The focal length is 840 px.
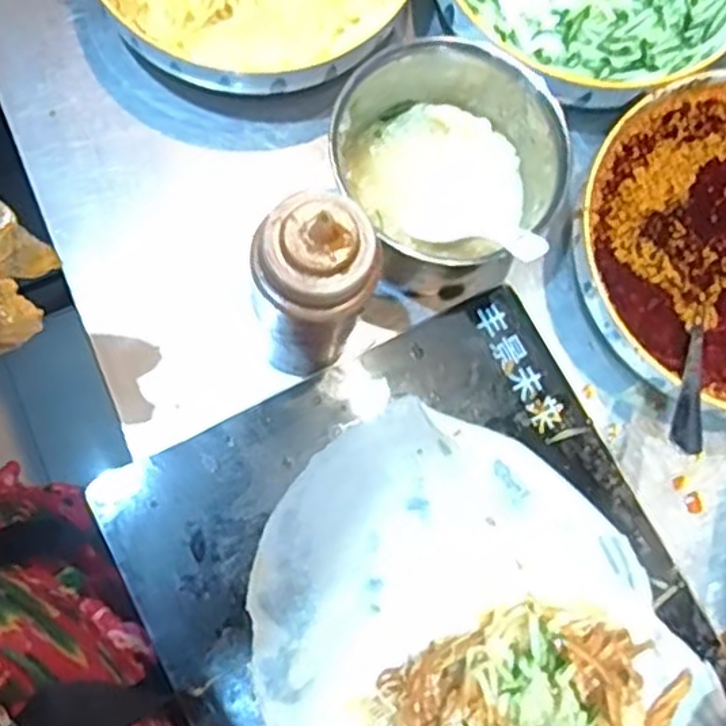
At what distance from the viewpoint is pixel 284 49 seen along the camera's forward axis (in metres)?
0.551

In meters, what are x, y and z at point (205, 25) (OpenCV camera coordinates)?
(-0.104, -0.222, 0.550)

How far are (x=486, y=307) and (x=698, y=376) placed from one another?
0.134 m

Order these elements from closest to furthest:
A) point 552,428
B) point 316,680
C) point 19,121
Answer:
1. point 316,680
2. point 552,428
3. point 19,121

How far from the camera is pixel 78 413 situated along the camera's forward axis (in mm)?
1276

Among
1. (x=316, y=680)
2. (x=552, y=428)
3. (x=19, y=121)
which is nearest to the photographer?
(x=316, y=680)

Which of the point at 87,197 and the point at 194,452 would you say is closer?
the point at 194,452

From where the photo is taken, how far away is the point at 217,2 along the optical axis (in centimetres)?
54.6

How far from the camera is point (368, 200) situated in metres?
0.565

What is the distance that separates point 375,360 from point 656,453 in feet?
0.657

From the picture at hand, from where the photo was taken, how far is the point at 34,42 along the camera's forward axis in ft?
1.990

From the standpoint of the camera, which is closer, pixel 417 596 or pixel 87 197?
pixel 417 596

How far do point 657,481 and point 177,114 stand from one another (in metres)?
0.414

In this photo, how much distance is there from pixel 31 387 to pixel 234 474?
878 millimetres

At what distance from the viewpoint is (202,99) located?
1.883 feet

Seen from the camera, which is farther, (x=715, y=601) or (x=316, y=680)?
(x=715, y=601)

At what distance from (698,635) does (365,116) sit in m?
0.389

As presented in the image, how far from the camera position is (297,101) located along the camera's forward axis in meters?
0.591

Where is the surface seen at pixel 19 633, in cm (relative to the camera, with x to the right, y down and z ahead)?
(-17.0, 13.4, 41.0)

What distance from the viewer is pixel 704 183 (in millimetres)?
564

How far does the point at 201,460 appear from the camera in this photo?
1.678ft

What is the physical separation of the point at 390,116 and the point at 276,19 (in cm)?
9.8

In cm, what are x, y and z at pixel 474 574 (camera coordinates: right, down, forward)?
(6.7, 12.8, 51.3)
